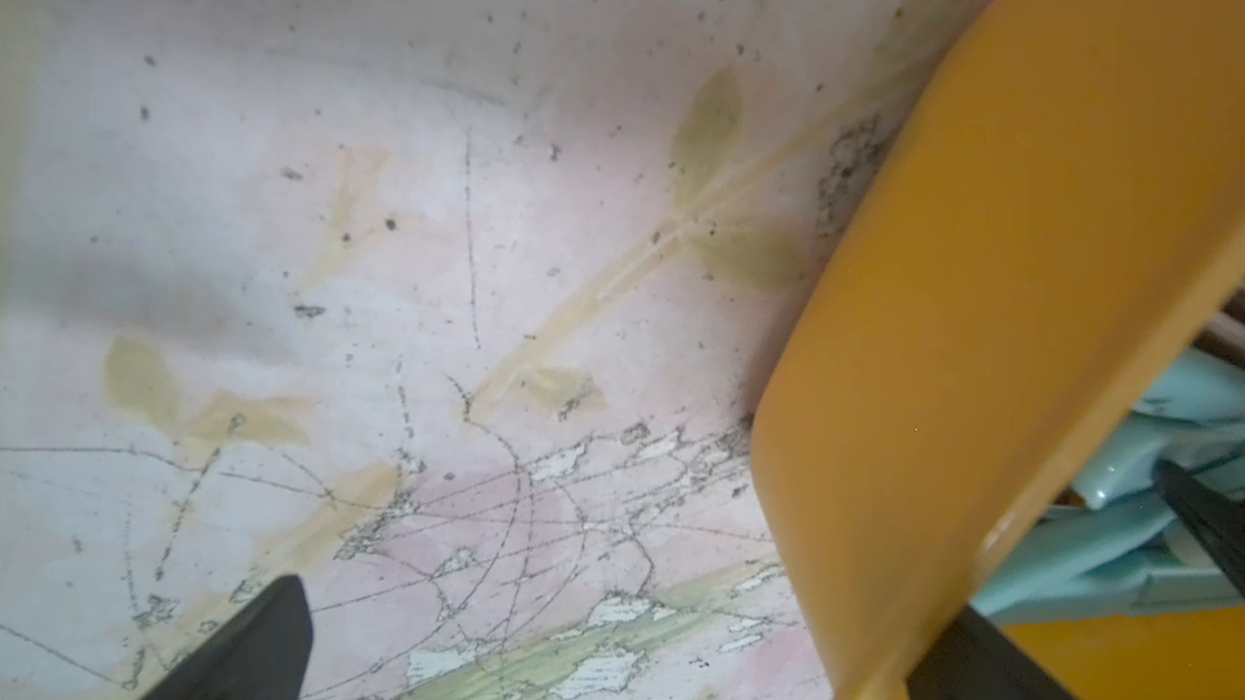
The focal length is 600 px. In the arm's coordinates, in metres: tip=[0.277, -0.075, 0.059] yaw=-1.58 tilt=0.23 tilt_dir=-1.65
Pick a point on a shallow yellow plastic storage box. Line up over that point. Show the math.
Shallow yellow plastic storage box: pixel (1164, 92)
Where the gripper would land: (561, 408)
Error right in the picture ≈ 0.064 m
Error up in the picture ≈ 0.074 m
Picture right, in the arm's axes = (cos(yaw), sin(yaw)) = (cos(-1.58), sin(-1.58)) = (-0.009, -1.000)
Picture up, in the arm's axes = (-sin(yaw), cos(yaw)) = (1.000, -0.009)
Move = error right × picture right + error up × picture up = 0.064 × (-0.009, -1.000) + 0.074 × (1.000, -0.009) = (0.073, -0.065) m
Goal = tip + move = (0.277, -0.075) + (0.073, -0.065) = (0.350, -0.140) m
Distance to move = √(0.073² + (-0.065)²) = 0.098 m
Lined up before moving (within 0.02 m)? 0.098 ≥ 0.02, so no
